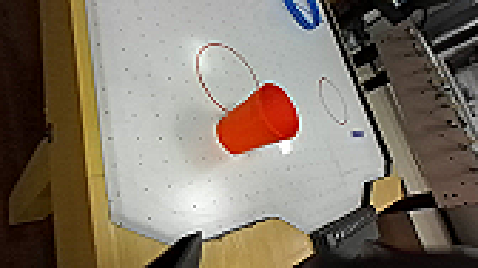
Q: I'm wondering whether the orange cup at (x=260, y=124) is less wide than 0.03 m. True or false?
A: False
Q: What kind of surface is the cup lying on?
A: A white tabletop dotted with small holes, like an air hockey table
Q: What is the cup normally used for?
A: Holding drinks
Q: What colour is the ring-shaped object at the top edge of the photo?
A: Blue
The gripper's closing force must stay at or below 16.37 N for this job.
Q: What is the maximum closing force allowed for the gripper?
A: The maximum closing force allowed is 16.37 N.
